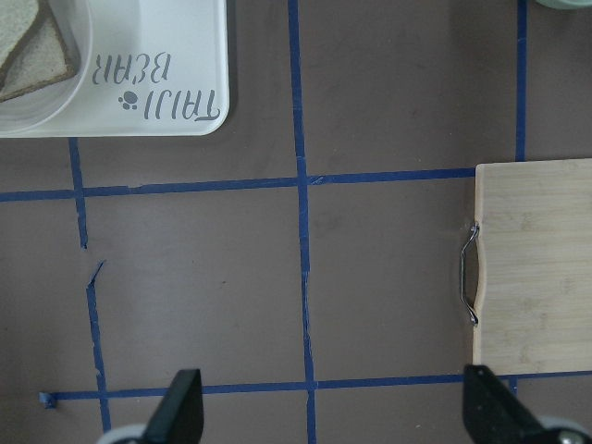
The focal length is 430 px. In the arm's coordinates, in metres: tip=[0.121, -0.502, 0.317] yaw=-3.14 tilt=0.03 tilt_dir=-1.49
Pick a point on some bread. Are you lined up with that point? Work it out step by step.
Bread: at (42, 65)
Where the gripper would land: (310, 250)
Offset right in the picture ≈ -0.265 m
Offset up in the picture ≈ 0.199 m
Picture right, in the arm's axes = (cos(yaw), sin(yaw)) = (cos(-3.14), sin(-3.14)) = (-1.000, -0.002)
Picture up, in the arm's axes = (-sin(yaw), cos(yaw)) = (0.002, -1.000)
Move = offset right × picture right + offset up × picture up = -0.265 × (-1.000, -0.002) + 0.199 × (0.002, -1.000) = (0.265, -0.198) m
New position = tip + move = (0.121, -0.502) + (0.265, -0.198) = (0.386, -0.700) m
Distance to move = √(0.265² + (-0.198)²) = 0.331 m
Lined up (within 0.02 m)? 0.331 ≥ 0.02, so no
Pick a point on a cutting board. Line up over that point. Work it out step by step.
Cutting board: at (533, 205)
Where the gripper would land: (310, 250)
Offset right in the picture ≈ 0.237 m
Offset up in the picture ≈ 0.046 m
Picture right, in the arm's axes = (cos(yaw), sin(yaw)) = (cos(-3.14), sin(-3.14)) = (-1.000, -0.002)
Picture up, in the arm's axes = (-sin(yaw), cos(yaw)) = (0.002, -1.000)
Move = offset right × picture right + offset up × picture up = 0.237 × (-1.000, -0.002) + 0.046 × (0.002, -1.000) = (-0.237, -0.046) m
New position = tip + move = (0.121, -0.502) + (-0.237, -0.046) = (-0.116, -0.548) m
Distance to move = √((-0.237)² + (-0.046)²) = 0.241 m
Lined up to begin with (within 0.02 m)? 0.241 ≥ 0.02, so no
